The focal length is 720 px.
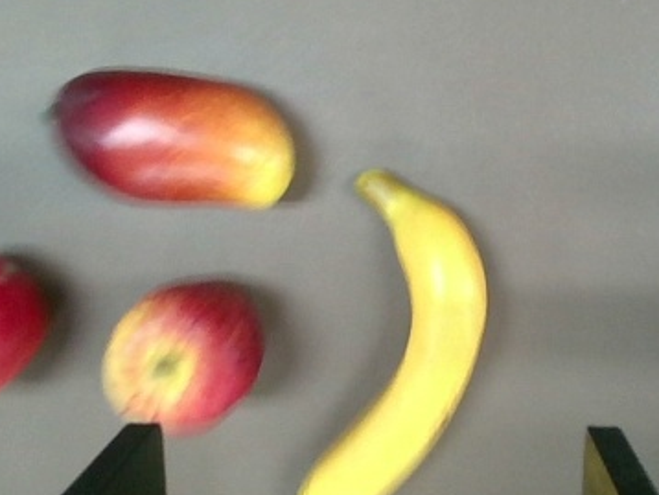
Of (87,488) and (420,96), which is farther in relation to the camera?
(420,96)

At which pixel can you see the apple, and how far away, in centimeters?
(183, 354), 34.4 centimeters

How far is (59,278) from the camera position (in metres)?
0.421

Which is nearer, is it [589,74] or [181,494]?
[589,74]

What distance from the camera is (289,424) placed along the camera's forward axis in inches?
16.07

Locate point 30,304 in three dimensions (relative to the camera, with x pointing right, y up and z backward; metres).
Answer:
(-0.153, -0.029, -0.393)

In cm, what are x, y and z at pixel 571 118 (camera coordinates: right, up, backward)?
(12.5, 6.6, -35.3)

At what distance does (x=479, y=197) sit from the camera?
0.369m

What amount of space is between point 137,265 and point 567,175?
239 millimetres

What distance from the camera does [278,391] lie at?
0.407 meters

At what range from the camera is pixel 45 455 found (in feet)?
1.439

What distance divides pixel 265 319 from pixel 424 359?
3.76 inches

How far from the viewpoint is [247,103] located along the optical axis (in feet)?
1.151

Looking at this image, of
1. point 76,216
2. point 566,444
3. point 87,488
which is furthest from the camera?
point 76,216

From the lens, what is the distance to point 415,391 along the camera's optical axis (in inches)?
14.02

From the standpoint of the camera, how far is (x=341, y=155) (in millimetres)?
379

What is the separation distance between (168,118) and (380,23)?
0.118 m

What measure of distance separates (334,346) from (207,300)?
7.9 centimetres
